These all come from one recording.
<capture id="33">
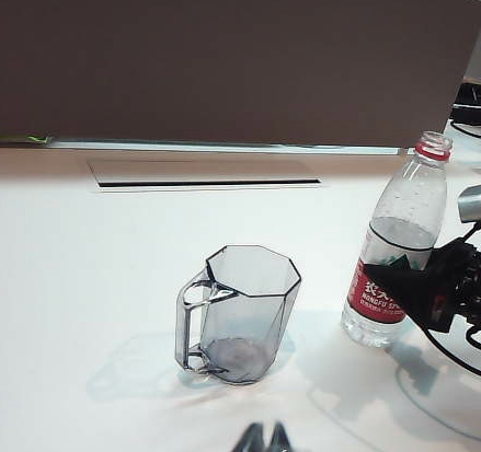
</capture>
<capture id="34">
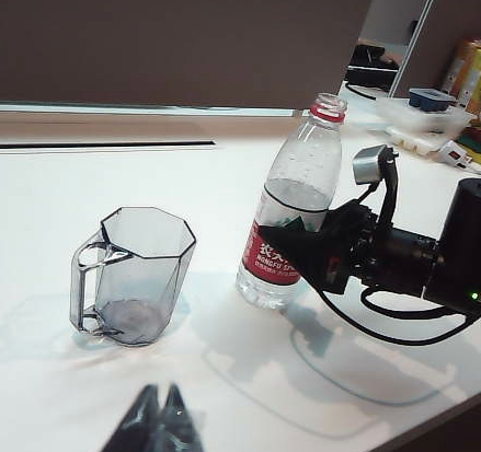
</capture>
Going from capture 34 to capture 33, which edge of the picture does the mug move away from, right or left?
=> left
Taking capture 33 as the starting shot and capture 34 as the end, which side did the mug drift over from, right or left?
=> right
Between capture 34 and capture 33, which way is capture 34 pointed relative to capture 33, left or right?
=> right
